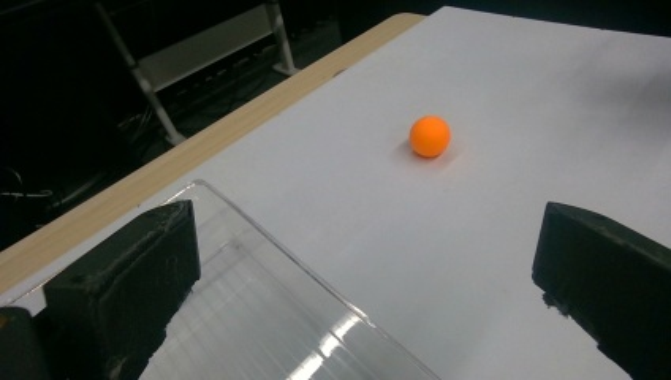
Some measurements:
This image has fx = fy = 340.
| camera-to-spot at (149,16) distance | 1.484 metres |
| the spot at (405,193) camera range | 0.329 metres |
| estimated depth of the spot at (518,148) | 0.350 metres |
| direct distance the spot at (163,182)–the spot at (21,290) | 0.168 metres |
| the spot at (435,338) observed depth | 0.236 metres |
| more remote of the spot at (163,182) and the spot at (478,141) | The spot at (163,182) |
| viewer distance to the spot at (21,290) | 0.320 metres |
